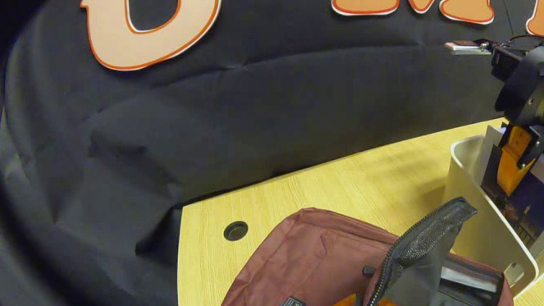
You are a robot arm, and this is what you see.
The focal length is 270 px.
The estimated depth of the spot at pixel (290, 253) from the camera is thirty-three centimetres.
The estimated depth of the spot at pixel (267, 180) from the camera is sixty-four centimetres.
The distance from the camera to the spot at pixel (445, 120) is fifty-eight centimetres.
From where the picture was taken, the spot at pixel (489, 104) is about fifty-five centimetres away.
